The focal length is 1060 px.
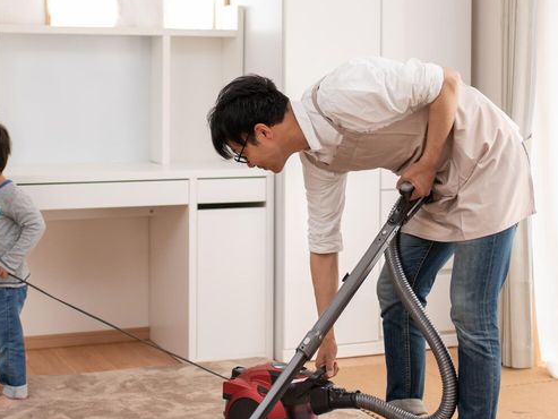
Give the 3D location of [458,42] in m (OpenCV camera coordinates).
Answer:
(0.68, -0.63, 4.01)

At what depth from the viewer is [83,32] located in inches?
152

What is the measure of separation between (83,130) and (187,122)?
422 millimetres

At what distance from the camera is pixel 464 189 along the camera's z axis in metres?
2.52

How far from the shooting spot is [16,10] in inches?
155

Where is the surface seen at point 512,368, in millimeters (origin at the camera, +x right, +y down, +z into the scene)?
(827, 563, 3789)

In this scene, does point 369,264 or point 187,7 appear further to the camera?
point 187,7

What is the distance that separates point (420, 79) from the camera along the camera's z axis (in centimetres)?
235

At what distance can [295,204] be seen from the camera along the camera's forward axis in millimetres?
3885

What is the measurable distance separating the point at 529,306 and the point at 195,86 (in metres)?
1.55

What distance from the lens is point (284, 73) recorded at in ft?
12.4

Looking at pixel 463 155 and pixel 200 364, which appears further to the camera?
pixel 200 364

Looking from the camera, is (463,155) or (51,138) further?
(51,138)

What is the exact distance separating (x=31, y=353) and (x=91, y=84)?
3.47 feet

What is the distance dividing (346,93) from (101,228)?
6.72ft

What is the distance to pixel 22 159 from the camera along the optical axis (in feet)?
13.1

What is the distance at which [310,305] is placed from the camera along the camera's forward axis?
12.9ft

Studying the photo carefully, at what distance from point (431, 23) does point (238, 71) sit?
2.51 feet

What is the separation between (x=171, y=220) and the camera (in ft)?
13.0

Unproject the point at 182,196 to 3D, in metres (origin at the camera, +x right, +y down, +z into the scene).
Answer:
(-0.34, -0.05, 3.79)

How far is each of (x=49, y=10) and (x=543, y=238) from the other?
200cm
